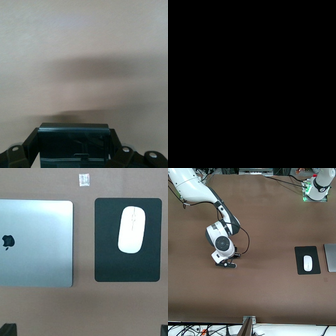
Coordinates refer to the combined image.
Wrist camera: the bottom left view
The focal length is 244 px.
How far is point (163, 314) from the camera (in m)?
0.62
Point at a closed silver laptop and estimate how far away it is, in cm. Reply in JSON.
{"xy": [9, 242], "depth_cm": 58.2}
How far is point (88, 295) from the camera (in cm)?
60.9
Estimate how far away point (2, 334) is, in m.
0.13
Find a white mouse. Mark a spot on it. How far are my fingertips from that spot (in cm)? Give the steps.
Where the fingertips would meet: at (89, 330), depth ~ 16.4 cm
White mouse: at (132, 229), depth ~ 59.3 cm
Forward = object depth - fingertip depth = 59.3 - 16.4 = 42.9 cm
Right of the fingertips ~ 7.8 cm
Down from the fingertips ~ -8.3 cm
Distance = sqrt(forward**2 + right**2 + down**2) = sqrt(42.9**2 + 7.8**2 + (-8.3)**2) = 44.4 cm
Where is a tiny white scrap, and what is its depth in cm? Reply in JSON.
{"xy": [84, 179], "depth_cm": 57.9}
